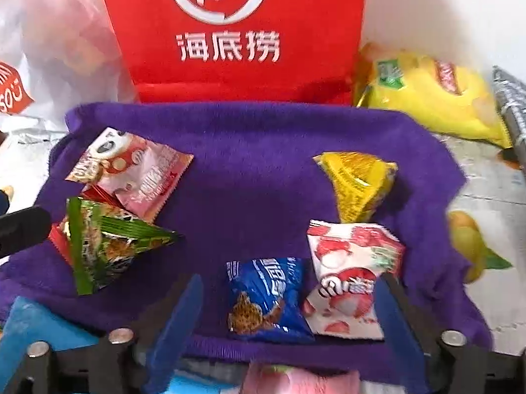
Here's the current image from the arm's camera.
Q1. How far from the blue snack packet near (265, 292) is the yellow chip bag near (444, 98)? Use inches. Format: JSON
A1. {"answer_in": 10.1}

